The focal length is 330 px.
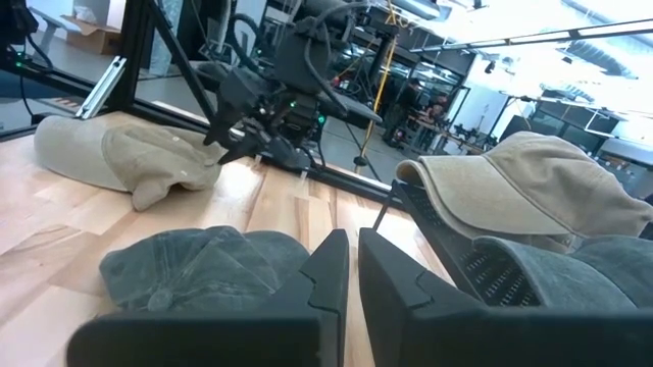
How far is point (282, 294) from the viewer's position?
0.210 feet

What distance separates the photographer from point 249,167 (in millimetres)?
683

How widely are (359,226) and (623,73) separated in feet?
19.148

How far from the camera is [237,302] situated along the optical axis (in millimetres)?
216

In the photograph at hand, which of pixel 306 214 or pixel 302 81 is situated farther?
pixel 306 214

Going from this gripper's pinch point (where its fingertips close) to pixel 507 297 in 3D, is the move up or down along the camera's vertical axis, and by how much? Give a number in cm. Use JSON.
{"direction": "down", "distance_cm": 6.5}

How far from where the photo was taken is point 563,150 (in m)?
0.334

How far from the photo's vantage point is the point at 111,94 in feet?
2.205

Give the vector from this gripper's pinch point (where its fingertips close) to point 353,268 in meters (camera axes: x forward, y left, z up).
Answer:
(0.371, -0.033, -0.101)

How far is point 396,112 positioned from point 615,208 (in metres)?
5.521

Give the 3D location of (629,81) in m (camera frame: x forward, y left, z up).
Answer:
(4.522, -4.207, 1.449)

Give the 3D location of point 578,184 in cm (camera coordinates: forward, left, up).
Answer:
(32.2, -25.0, 0.2)

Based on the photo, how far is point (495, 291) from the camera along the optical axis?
0.251 metres

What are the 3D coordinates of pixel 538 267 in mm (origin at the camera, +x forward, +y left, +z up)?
(220, -144, -55)

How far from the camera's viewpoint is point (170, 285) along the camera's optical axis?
0.223 m

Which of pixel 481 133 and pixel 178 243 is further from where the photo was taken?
pixel 481 133

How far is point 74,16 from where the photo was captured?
483.7 centimetres

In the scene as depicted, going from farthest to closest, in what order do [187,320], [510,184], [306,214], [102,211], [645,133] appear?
[645,133]
[306,214]
[102,211]
[510,184]
[187,320]

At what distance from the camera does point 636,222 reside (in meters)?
0.302

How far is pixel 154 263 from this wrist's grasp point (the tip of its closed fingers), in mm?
205

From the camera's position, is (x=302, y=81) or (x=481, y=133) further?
(x=481, y=133)

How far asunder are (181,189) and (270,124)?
6.82 inches

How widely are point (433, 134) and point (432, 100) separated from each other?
0.543 m

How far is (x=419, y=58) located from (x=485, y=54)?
96.8 centimetres

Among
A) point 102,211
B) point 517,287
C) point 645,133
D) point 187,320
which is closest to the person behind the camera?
point 187,320

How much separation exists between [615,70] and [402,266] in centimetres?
621.5

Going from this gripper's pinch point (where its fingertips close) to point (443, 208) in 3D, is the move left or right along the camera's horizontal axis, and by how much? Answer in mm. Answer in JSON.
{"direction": "right", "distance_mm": 113}
